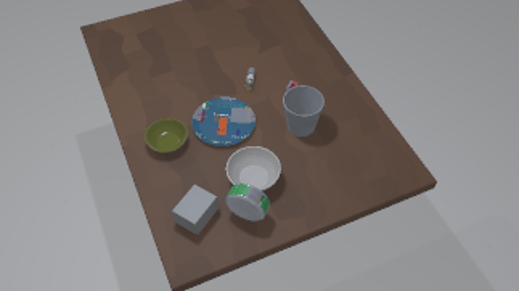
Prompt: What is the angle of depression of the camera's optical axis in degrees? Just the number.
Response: 53

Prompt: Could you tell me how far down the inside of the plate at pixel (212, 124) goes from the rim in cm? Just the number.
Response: 0.9

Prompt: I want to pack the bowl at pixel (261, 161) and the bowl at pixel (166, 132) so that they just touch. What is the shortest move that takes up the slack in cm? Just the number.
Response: 11.4

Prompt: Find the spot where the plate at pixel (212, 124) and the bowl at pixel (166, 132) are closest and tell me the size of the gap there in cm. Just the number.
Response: 2.0

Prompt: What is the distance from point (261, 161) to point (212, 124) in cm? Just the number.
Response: 15.9

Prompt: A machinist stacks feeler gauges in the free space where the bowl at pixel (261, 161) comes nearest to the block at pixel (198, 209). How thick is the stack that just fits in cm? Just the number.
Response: 4.6

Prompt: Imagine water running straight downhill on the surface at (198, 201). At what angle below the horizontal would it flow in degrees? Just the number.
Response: 1

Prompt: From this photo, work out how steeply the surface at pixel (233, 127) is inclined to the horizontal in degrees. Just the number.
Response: 0

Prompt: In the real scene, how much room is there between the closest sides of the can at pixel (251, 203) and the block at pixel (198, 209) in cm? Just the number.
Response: 1.8

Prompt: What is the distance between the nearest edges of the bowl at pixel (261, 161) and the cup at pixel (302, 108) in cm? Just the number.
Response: 8.6

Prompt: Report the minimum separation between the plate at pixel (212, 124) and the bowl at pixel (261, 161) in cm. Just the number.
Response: 4.5

